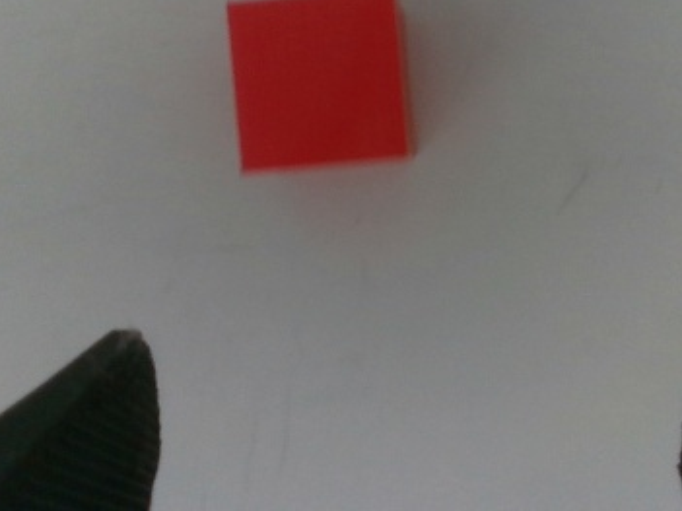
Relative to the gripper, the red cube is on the left.
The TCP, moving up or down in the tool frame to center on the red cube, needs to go 1 cm up.
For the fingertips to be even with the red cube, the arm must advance 13 cm.
